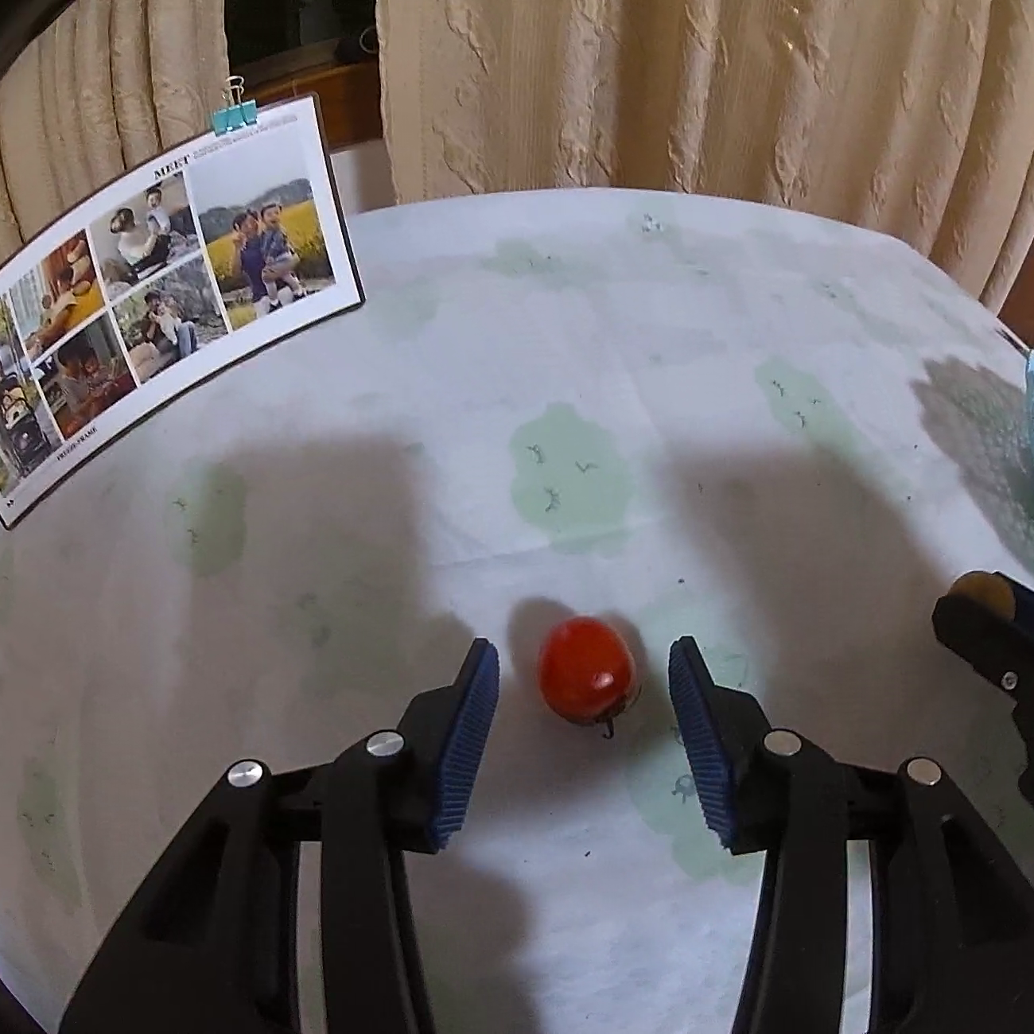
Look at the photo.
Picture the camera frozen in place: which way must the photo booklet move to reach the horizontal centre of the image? right
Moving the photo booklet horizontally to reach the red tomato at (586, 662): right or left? right
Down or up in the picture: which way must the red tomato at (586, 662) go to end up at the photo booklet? up
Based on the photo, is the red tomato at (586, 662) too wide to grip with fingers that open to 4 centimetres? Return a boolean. False
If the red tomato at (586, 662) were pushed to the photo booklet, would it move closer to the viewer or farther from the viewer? farther
